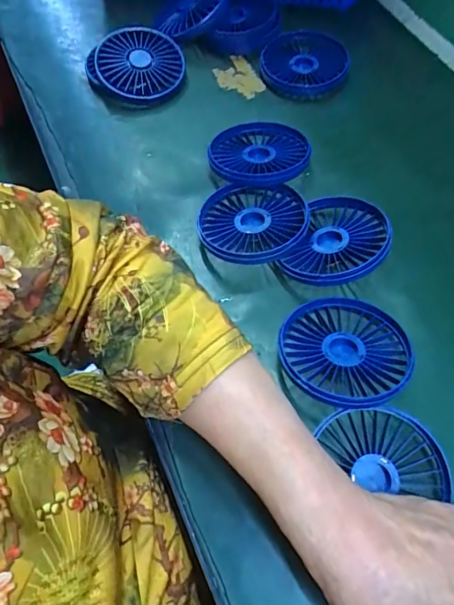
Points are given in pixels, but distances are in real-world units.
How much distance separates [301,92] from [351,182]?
115mm

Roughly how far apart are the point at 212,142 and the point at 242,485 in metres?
0.292

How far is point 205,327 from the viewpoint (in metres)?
0.241

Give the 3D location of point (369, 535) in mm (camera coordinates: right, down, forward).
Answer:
(66, 108, 197)

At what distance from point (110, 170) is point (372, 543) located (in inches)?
13.59

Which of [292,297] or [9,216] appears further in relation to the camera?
[292,297]

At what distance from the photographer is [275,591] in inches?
9.59

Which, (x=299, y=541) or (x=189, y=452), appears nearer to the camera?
(x=299, y=541)

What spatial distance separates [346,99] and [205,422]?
363mm

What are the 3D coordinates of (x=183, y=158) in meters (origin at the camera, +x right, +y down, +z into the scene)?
(-0.040, -0.133, 0.395)

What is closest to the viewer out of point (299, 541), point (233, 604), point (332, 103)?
point (299, 541)

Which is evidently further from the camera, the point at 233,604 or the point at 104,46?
the point at 104,46

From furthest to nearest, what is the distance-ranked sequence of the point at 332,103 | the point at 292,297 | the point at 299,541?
1. the point at 332,103
2. the point at 292,297
3. the point at 299,541

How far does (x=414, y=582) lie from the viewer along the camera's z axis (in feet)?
0.613

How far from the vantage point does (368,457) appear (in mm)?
263

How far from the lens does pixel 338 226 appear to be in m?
0.340

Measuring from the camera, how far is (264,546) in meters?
0.251

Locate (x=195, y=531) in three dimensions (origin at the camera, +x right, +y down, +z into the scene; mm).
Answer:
(-20, 142, 264)

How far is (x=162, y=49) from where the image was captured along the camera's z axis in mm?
437

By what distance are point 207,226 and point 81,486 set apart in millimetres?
215

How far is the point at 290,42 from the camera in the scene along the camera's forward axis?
1.496 feet

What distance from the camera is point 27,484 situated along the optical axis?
190 millimetres

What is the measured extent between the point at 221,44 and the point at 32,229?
1.130 ft
